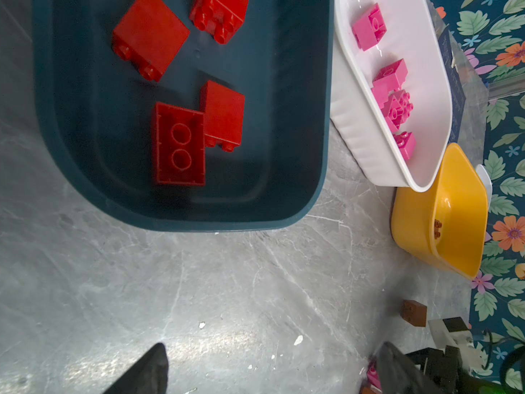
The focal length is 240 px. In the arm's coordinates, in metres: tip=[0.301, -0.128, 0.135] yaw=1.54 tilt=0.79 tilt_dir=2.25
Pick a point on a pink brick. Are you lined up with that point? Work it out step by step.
Pink brick: pixel (369, 29)
Going straight down, the gripper lands at: (186, 286)
Gap right in the picture ≈ 0.199 m
Gap up in the picture ≈ 0.259 m
Picture right, in the arm's axes = (cos(yaw), sin(yaw)) = (cos(1.54), sin(1.54)) = (0.031, 1.000)
Picture up, in the arm's axes = (-sin(yaw), cos(yaw)) = (-1.000, 0.031)
Move = gap right · picture right + gap up · picture up = 0.199 · (0.031, 1.000) + 0.259 · (-1.000, 0.031) = (-0.253, 0.207) m
Goal = tip + move = (0.301, -0.128) + (-0.253, 0.207) = (0.048, 0.079) m
Distance to move = √((-0.253)² + 0.207²) = 0.327 m
Lined up (within 0.02 m)? 0.327 ≥ 0.02, so no
